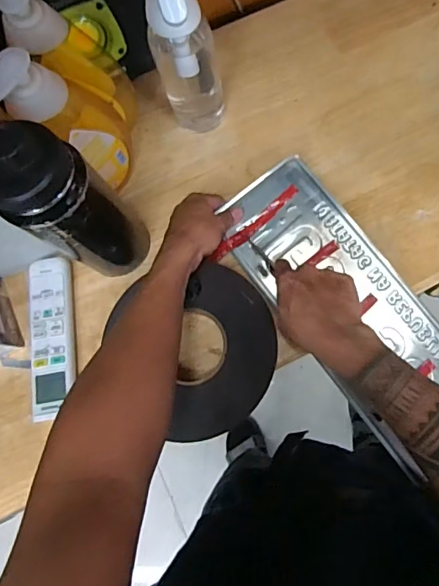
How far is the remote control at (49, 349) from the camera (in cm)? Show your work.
Edge pixels: (47, 258), (55, 418)
True span parallel to the image plane ≈ 18.2 cm
Span in pixels = √((55 − 47)² + (418 − 258)²) = 160 px
Focal length ≈ 470 px
Distance = focal length × true span ÷ span in pixels = 470 × 18.2 ÷ 160 = 53.5 cm
